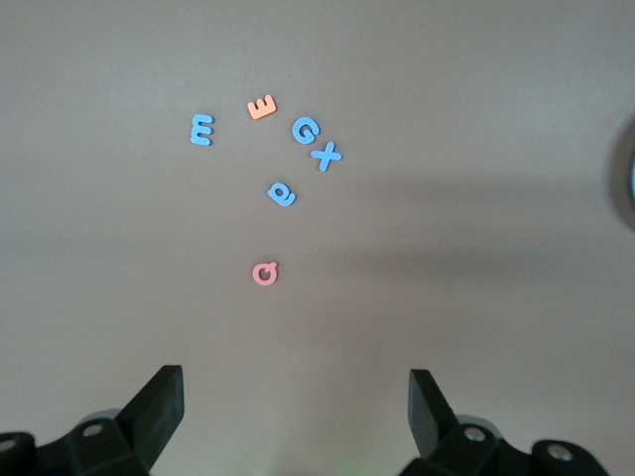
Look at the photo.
[INFO] the small blue letter near (305, 136) physical width: 1.3 inches.
